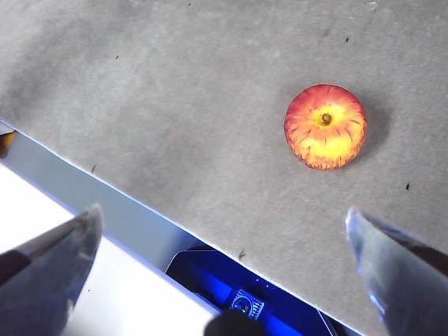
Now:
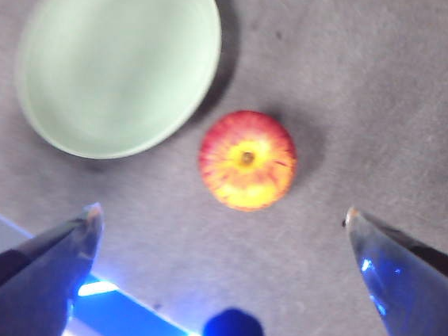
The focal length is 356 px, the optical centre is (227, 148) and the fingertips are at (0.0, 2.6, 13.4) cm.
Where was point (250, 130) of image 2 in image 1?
[329, 97]
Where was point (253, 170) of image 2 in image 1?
[332, 127]
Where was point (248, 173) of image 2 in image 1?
[328, 128]
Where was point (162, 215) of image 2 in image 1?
[247, 182]
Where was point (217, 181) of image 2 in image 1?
[302, 134]
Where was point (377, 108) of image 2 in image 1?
[434, 93]
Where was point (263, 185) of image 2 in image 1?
[341, 137]
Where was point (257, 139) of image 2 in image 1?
[335, 103]
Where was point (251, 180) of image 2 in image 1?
[331, 133]
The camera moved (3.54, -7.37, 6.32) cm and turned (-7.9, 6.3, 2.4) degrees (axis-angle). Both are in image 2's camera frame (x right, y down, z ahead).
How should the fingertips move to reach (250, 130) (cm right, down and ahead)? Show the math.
Same point in image 1: (329, 97)
Lens distortion: small
Without the rotation = (329, 97) rotated by (7.9, -6.3, -2.4) degrees = (287, 44)
Disparity in y = 44 - 130 = -86 px
Pixels from centre = 44 - 148 = -104 px
Depth = (focal length * move down - pixels from centre * move ahead) / disparity = (356 * (-7.37) - (-104) * 6.32) / (-86) = (-2623.72 - (-657.28)) / (-86) = -1966.44 / (-86) = 22.9 cm
Right of the camera = (x - centre x) * depth / focal length = (250 - 227) * 22.9 / 356 = 1.5 cm
Down from the camera = (y - centre y) * depth / focal length = (130 - 148) * 22.9 / 356 = -1.2 cm
Offset = (right, down, depth) - fingertips = (1.5, -1.2, 22.9) - (0.0, 2.6, 13.4) = (1.5, -3.8, 9.5) cm
Between the fingers? no
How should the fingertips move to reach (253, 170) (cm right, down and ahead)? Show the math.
Same point in image 1: (332, 127)
Lens distortion: small
Without the rotation = (332, 127) rotated by (7.9, -6.3, -2.4) degrees = (290, 75)
Disparity in y = 75 - 170 = -95 px
Pixels from centre = 75 - 148 = -73 px
Depth = (focal length * move down - pixels from centre * move ahead) / disparity = (356 * (-7.37) - (-73) * 6.32) / (-95) = (-2623.72 - (-461.36)) / (-95) = -2162.36 / (-95) = 22.8 cm
Right of the camera = (x - centre x) * depth / focal length = (253 - 227) * 22.8 / 356 = 1.7 cm
Down from the camera = (y - centre y) * depth / focal length = (170 - 148) * 22.8 / 356 = 1.4 cm
Offset = (right, down, depth) - fingertips = (1.7, 1.4, 22.8) - (0.0, 2.6, 13.4) = (1.7, -1.2, 9.4) cm
Between the fingers? no
